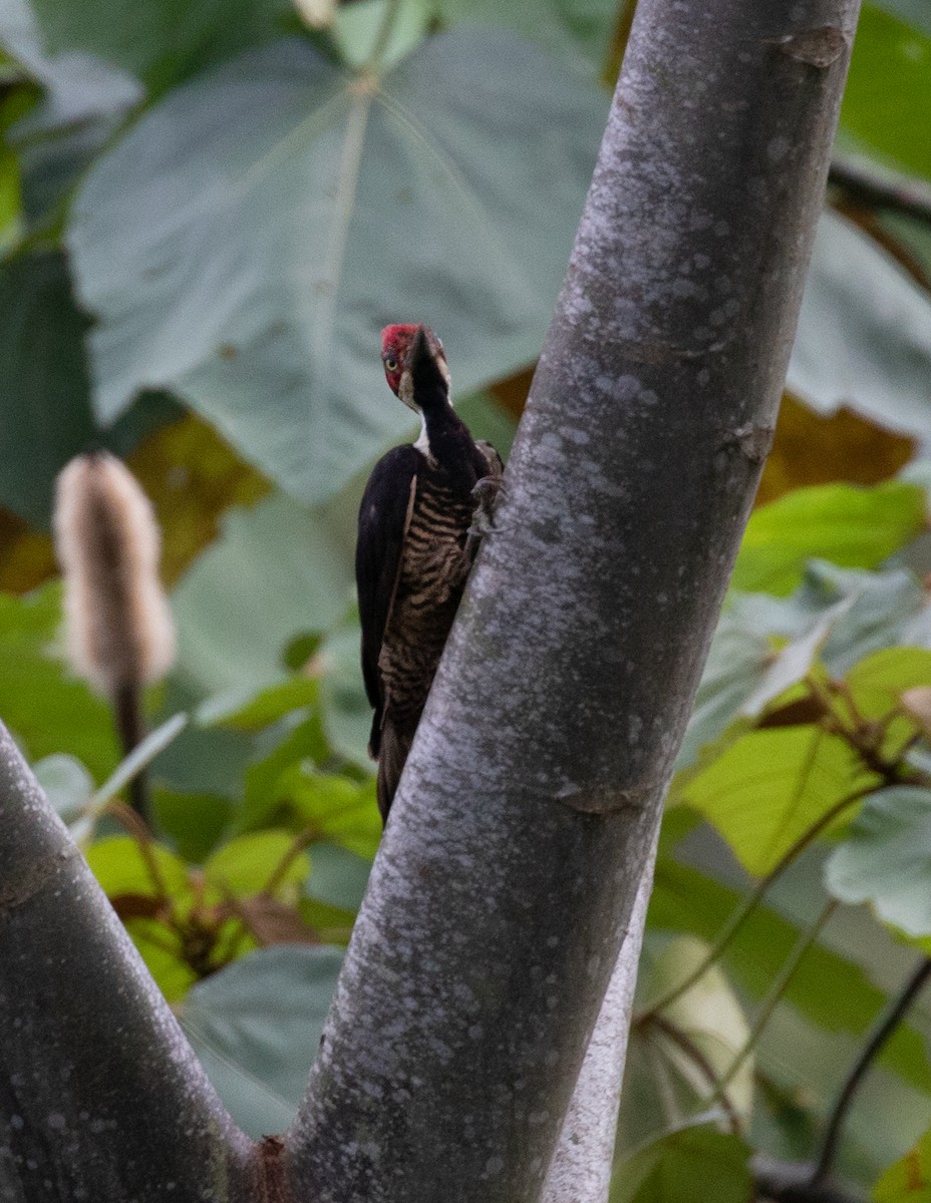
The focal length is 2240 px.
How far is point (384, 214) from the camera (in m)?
1.878
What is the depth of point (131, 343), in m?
1.831
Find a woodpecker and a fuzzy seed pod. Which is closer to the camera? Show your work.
Woodpecker: pixel (416, 545), depth ~ 124.9 cm
Fuzzy seed pod: pixel (112, 576), depth ~ 158.6 cm
Compare the depths: 124.9 < 158.6
Closer: woodpecker
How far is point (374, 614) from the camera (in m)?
1.267
